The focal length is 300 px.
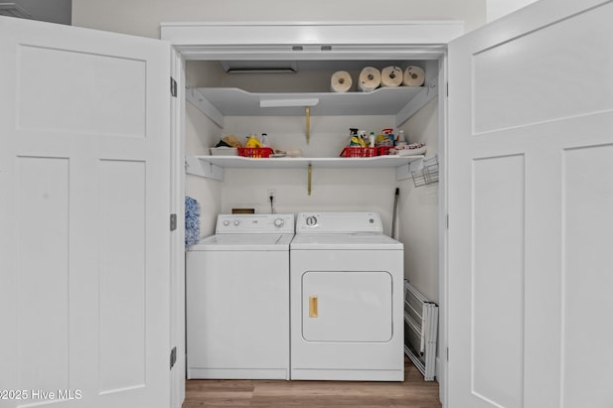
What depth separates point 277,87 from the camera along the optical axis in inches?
106

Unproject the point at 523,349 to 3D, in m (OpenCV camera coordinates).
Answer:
(0.90, 0.61, 1.25)

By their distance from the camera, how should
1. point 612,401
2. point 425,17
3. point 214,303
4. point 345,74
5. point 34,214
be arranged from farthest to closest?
1. point 345,74
2. point 214,303
3. point 425,17
4. point 34,214
5. point 612,401

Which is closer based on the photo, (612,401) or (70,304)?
(612,401)

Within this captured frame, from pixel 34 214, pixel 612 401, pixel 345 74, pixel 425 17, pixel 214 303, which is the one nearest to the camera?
pixel 612 401

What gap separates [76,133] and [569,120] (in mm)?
1988

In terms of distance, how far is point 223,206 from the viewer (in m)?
2.68

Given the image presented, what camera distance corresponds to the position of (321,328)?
184cm

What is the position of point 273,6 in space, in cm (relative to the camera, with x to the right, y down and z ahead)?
(-17, -103, 157)

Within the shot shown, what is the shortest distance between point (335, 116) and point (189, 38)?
141cm

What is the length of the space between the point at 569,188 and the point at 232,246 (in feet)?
5.38

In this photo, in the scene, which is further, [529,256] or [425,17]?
[425,17]

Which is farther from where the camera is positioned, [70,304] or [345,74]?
[345,74]

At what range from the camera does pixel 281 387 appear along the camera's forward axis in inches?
71.7

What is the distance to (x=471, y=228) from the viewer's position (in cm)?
143

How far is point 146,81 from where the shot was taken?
145 centimetres

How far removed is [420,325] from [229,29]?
2.09 m

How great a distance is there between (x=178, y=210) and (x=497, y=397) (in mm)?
1762

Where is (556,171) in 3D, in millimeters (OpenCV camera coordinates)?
(946, -124, 1137)

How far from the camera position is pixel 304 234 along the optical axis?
7.81 ft

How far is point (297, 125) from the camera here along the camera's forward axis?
106 inches

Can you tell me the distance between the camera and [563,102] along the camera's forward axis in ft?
3.69

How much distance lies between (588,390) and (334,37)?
1.82m
